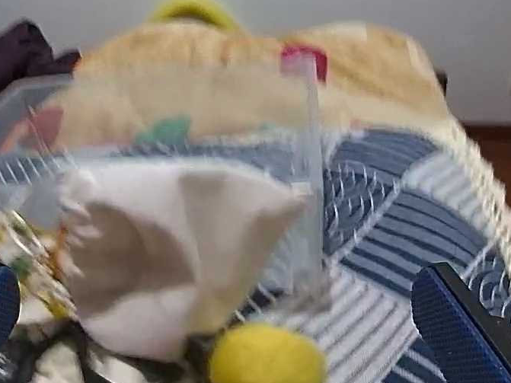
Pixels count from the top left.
Would the horizontal pixel coordinate of the centre be larger than that of the white cloth at (164, 250)?
=> Yes.
If the robot kept only the left half of the image, would the part of the white cloth at (164, 250) still be visible?
=> Yes.
